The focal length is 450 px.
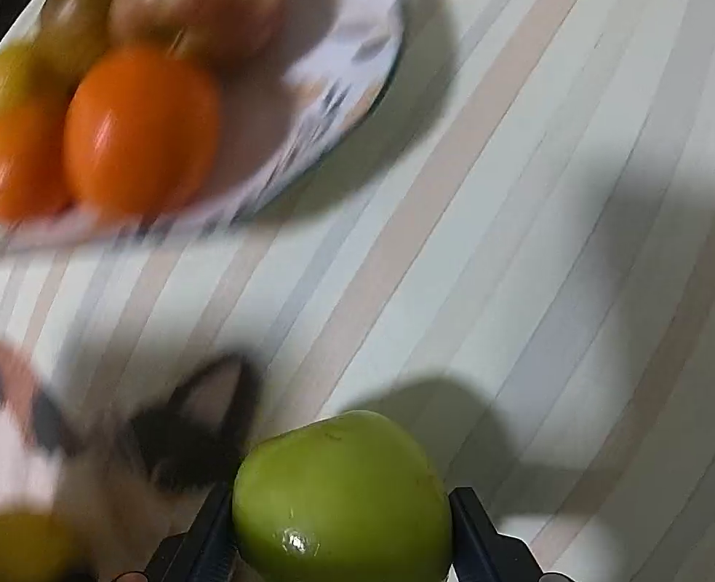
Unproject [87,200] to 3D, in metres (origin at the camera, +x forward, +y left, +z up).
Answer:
(0.125, 0.086, 0.033)

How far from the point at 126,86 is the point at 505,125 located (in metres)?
0.12

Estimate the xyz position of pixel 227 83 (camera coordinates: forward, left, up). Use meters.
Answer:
(0.166, 0.051, 0.087)

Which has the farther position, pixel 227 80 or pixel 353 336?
pixel 227 80

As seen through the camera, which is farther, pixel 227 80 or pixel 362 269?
pixel 227 80

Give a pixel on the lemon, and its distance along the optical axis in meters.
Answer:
(14, 553), 0.118 meters

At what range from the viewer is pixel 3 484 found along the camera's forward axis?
0.590 feet

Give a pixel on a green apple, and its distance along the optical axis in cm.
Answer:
[345,527], 7.7 cm

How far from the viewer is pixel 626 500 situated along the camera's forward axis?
0.11 meters

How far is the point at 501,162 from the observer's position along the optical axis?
141mm

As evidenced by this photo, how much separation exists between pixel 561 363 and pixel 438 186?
68 millimetres

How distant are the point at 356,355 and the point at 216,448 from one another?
6.1 centimetres

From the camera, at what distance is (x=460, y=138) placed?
5.73 inches

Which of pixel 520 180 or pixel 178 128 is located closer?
pixel 178 128

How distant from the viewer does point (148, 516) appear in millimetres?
151

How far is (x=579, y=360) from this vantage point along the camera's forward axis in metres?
0.12

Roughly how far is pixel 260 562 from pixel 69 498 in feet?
0.48

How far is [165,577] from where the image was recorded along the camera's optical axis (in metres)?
0.07

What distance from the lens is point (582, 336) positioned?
12.5 cm
